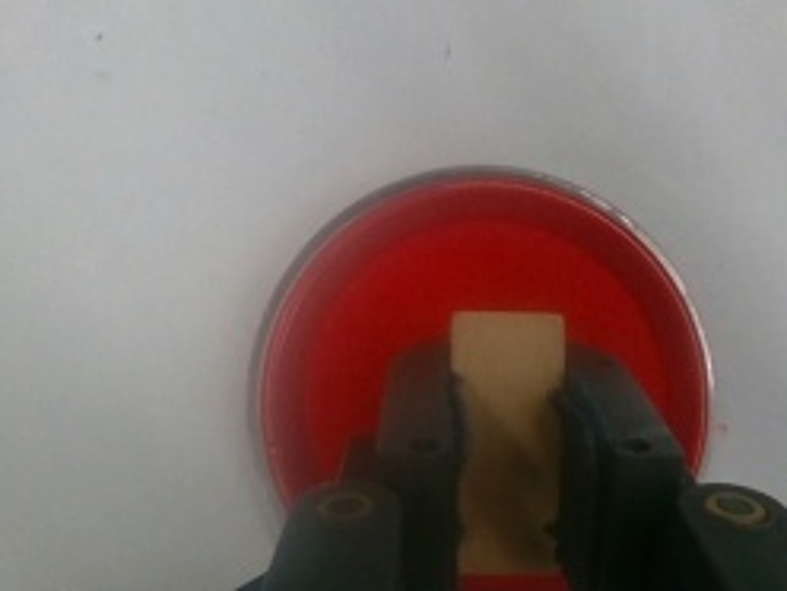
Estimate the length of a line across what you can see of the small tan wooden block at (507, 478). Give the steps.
Physical size ~ 3.4 cm
Edges: (507, 316), (507, 570)
Size in pixels = 570 - 316 = 254 px
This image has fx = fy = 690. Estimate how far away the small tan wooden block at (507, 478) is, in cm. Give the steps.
Distance from the camera = focal length * physical size / size in pixels = 690 * 3.4 / 254 = 9.2 cm
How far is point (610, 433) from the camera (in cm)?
7.8
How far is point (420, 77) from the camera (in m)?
0.129
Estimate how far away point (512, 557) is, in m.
0.094
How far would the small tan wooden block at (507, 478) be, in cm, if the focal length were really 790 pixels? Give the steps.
Distance from the camera = focal length * physical size / size in pixels = 790 * 3.4 / 254 = 10.6 cm
